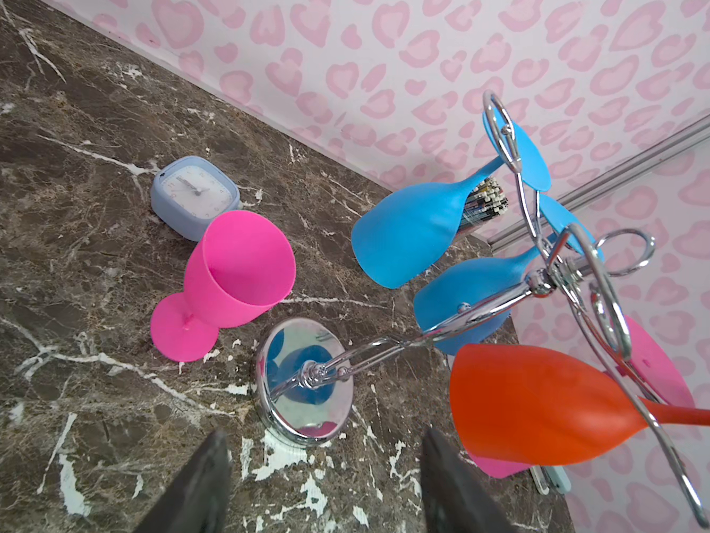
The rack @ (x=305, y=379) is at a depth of 43.5cm.
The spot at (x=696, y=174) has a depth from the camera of 77.2cm.
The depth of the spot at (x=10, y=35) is 37.8cm.
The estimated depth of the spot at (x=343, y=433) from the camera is 47.3cm.
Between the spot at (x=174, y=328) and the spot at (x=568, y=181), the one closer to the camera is the spot at (x=174, y=328).
